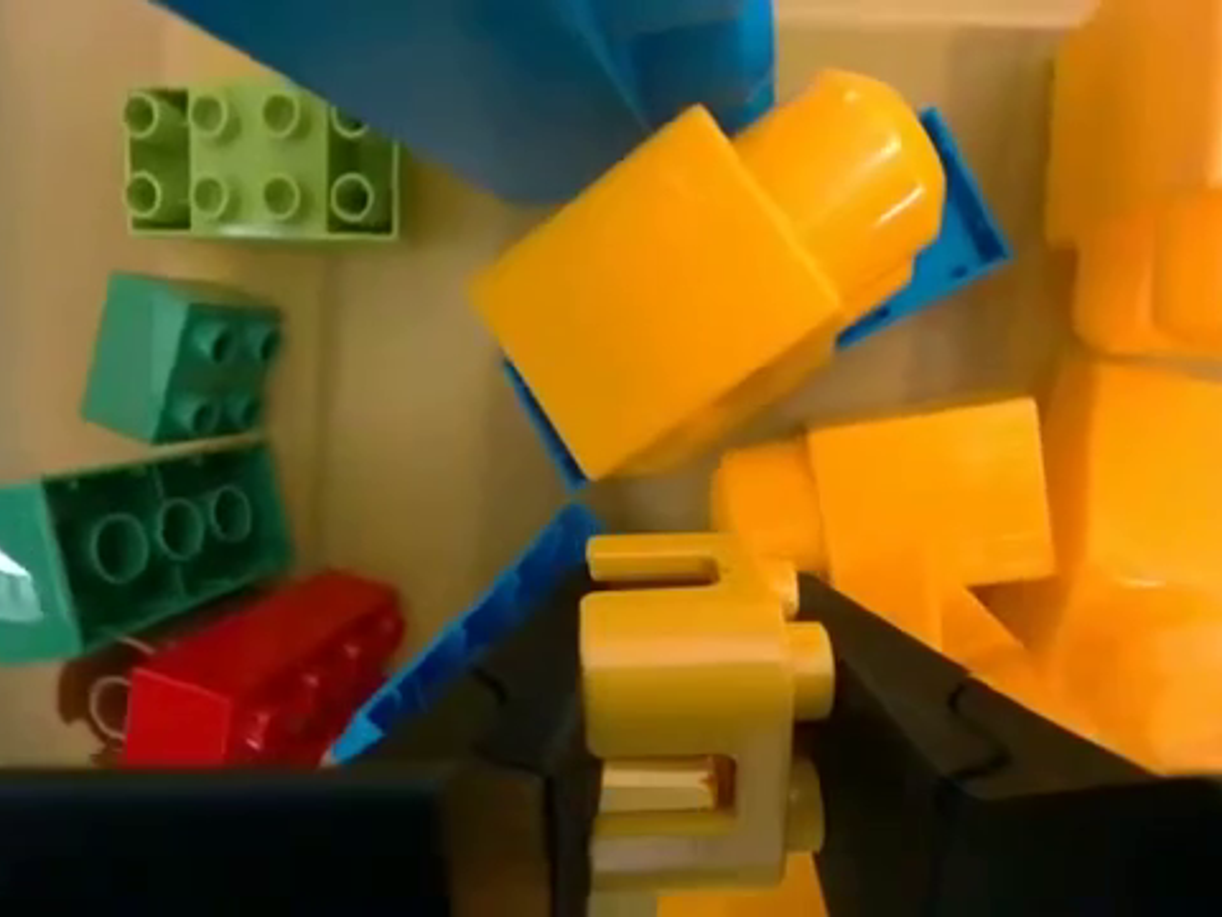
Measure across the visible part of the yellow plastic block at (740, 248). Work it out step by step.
Actual size ≈ 6.0 cm
Opposite edges: (538, 401), (914, 118)
Apparent size = √((914 - 538)² + (401 - 118)²) = 471 px
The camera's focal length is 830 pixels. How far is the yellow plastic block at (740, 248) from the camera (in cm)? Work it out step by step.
Distance = focal length × actual size / apparent size = 830 × 6.0 / 471 = 10.6 cm
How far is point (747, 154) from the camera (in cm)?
10.4
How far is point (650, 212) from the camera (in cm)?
10.1
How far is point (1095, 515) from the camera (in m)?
0.134
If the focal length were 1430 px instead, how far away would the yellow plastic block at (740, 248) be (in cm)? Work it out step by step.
Distance = focal length × actual size / apparent size = 1430 × 6.0 / 471 = 18.2 cm
